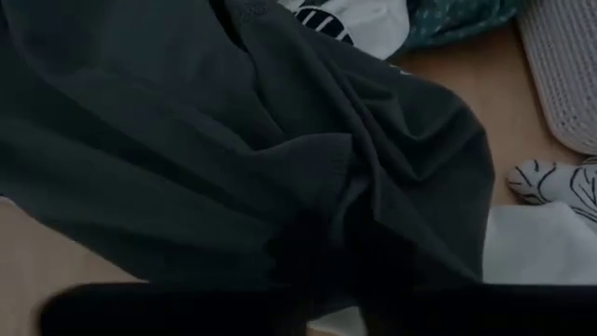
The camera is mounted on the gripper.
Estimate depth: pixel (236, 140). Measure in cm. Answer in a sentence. Pixel (236, 140) appears at a camera distance of 10.7 cm.
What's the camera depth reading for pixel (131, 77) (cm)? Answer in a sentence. The distance between the camera and pixel (131, 77) comes out to 11.3 cm.
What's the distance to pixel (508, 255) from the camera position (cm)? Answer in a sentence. Looking through the camera, pixel (508, 255) is about 13.4 cm away.
